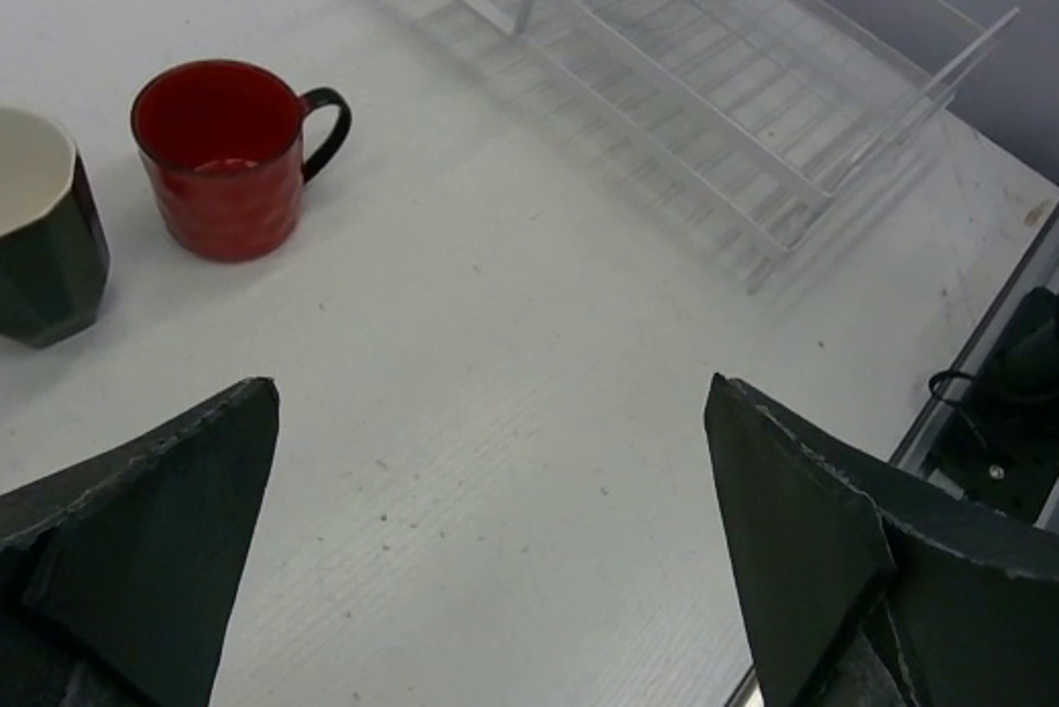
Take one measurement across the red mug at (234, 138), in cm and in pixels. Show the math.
Actual span: about 11.2 cm
Edge pixels: (199, 253), (256, 68)
Apparent span = sqrt((256 - 199)^2 + (253 - 68)^2) = 194 px
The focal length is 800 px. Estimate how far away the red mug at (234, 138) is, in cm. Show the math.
Distance from the camera = focal length * actual span / apparent span = 800 * 11.2 / 194 = 46.2 cm
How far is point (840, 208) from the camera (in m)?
0.619
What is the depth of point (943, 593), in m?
0.073
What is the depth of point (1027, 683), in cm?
6.3
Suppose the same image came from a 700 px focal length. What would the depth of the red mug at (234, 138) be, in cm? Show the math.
Distance from the camera = focal length * actual span / apparent span = 700 * 11.2 / 194 = 40.4 cm
